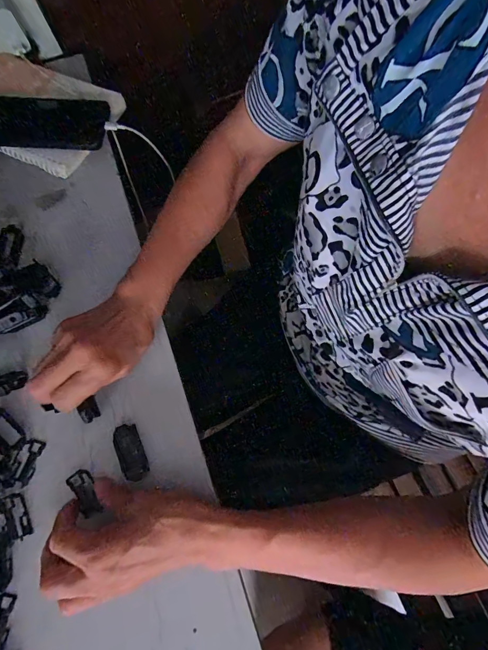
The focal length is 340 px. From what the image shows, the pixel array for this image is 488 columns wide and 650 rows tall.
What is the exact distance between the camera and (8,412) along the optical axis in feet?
1.09

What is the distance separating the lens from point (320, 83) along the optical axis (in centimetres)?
20.4

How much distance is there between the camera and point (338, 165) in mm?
226

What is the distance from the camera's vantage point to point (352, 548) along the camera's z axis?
0.27 m

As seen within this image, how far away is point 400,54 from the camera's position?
0.17 m

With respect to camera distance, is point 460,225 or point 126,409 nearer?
point 460,225

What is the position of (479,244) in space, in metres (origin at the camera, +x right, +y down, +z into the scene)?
(0.123, -0.042, 0.183)

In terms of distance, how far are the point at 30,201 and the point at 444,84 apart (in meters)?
0.44

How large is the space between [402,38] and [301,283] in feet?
0.62

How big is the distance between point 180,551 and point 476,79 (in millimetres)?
335

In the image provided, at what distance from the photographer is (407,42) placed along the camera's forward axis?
162 mm

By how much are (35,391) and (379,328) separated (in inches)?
10.73

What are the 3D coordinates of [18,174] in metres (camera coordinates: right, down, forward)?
(-0.288, -0.192, 0.420)

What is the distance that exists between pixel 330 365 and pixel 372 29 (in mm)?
289

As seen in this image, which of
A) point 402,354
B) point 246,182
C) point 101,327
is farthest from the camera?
point 246,182

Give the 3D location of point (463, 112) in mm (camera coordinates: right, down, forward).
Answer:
(100, -97, 158)

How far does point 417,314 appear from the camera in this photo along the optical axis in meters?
0.22

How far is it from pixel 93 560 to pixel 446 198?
12.83 inches

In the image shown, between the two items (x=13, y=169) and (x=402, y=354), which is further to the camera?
(x=13, y=169)

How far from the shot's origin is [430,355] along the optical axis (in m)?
0.21

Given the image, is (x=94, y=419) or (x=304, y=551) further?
(x=94, y=419)

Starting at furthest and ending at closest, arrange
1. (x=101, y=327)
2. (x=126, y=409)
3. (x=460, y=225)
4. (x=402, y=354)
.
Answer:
(x=126, y=409) → (x=101, y=327) → (x=402, y=354) → (x=460, y=225)

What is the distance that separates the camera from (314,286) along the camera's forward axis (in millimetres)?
279
